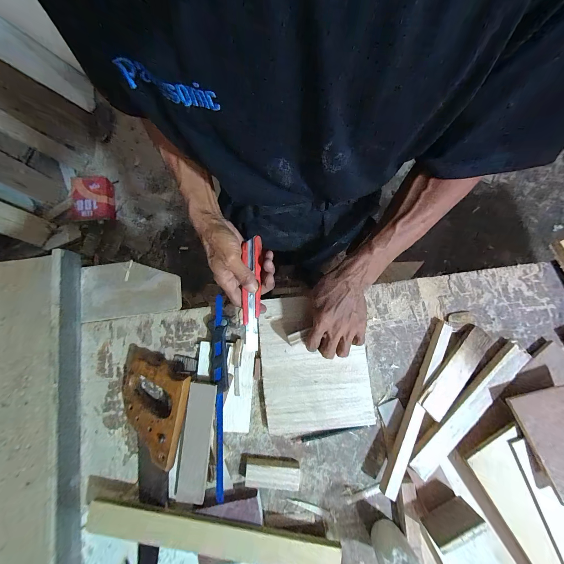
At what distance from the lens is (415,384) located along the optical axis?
1.302 ft

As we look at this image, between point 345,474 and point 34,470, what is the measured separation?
1.608 feet

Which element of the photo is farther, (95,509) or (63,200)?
(63,200)

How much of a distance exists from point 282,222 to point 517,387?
1.491 ft

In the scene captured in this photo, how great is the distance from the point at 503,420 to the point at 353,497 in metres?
0.259

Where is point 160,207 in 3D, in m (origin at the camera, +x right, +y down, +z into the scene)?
(-0.711, -0.435, 1.410)

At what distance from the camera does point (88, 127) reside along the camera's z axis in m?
1.459

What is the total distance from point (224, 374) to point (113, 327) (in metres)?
0.219

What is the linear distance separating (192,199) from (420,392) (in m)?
0.449

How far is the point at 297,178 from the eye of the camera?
27.0cm

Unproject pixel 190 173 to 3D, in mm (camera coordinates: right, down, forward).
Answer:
(-122, -144, 320)

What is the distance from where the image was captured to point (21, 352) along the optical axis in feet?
1.325

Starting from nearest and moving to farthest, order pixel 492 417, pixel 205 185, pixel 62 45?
pixel 205 185 < pixel 492 417 < pixel 62 45

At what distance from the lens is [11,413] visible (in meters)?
0.388

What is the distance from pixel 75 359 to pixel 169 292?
0.186 metres

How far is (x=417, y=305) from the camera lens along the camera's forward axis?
16.94 inches

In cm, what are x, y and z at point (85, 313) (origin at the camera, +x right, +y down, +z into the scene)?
(-34.6, 5.5, 42.2)

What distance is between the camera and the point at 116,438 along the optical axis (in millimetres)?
396

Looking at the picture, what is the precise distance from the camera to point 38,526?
37.3 cm

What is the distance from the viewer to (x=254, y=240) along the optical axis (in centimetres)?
36.8

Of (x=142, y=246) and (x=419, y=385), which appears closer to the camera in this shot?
(x=419, y=385)

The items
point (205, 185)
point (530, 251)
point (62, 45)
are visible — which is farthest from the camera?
point (62, 45)

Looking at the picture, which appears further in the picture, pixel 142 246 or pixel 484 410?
pixel 142 246
